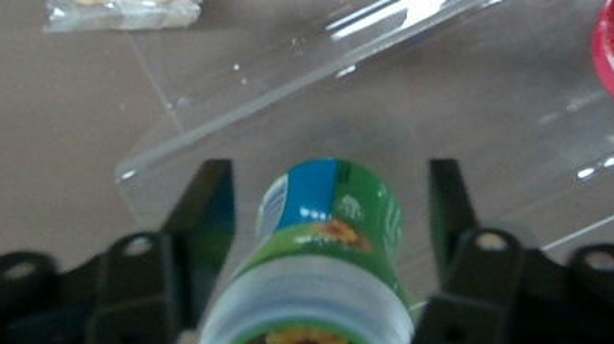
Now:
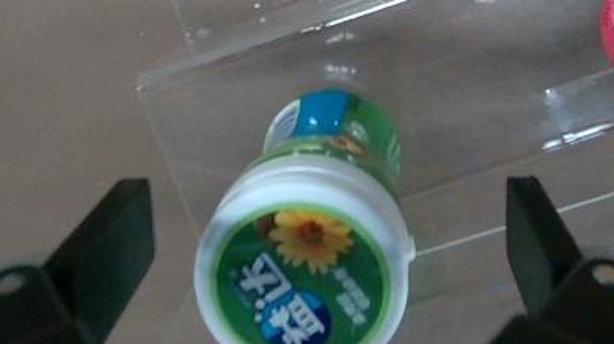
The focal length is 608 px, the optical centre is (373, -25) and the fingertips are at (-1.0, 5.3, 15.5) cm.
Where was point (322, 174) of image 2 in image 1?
[310, 282]
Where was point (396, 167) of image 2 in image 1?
[397, 233]
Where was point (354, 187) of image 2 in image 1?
[346, 291]
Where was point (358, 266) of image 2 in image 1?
out of view
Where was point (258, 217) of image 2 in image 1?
[247, 341]
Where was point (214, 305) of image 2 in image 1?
out of view
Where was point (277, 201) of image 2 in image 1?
[264, 321]
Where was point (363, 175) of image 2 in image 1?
[356, 270]
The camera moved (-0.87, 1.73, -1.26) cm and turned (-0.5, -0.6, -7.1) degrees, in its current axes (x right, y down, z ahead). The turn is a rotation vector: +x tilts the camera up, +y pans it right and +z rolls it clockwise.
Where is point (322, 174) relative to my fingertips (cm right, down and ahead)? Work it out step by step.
In image 1: (310, 282)
Lens distortion: small
Without the rotation = (310, 282) rotated by (0.5, 0.6, 7.1) degrees = (280, 265)
Disparity in y = 265 - 174 = 91 px
Pixels from centre = 265 - (-25) = 290 px
Depth = (focal length * move down - pixels from centre * move ahead) / disparity = (608 * 1.73 - 290 * (-1.26)) / 91 = (1051.84 - (-365.4)) / 91 = 1417.24 / 91 = 15.6 cm
Right of the camera = (x - centre x) * depth / focal length = (322 - 373) * 15.6 / 608 = -1.3 cm
Down from the camera = (y - centre y) * depth / focal length = (174 - (-25)) * 15.6 / 608 = 5.1 cm
From the fingertips = (right, down, depth) - fingertips = (-1.3, 5.1, 15.6) - (-1.0, 5.3, 15.5) = (-0.3, -0.2, 0.1) cm
Between the fingers? yes
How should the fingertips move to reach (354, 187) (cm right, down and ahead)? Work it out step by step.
In image 1: (346, 291)
Lens distortion: small
Without the rotation = (346, 291) rotated by (0.5, 0.6, 7.1) degrees = (314, 279)
Disparity in y = 279 - 187 = 92 px
Pixels from centre = 279 - (-25) = 304 px
Depth = (focal length * move down - pixels from centre * move ahead) / disparity = (608 * 1.73 - 304 * (-1.26)) / 92 = (1051.84 - (-383.04)) / 92 = 1434.88 / 92 = 15.6 cm
Right of the camera = (x - centre x) * depth / focal length = (354 - 373) * 15.6 / 608 = -0.5 cm
Down from the camera = (y - centre y) * depth / focal length = (187 - (-25)) * 15.6 / 608 = 5.4 cm
From the fingertips = (right, down, depth) - fingertips = (-0.5, 5.4, 15.6) - (-1.0, 5.3, 15.5) = (0.5, 0.1, 0.1) cm
Between the fingers? yes
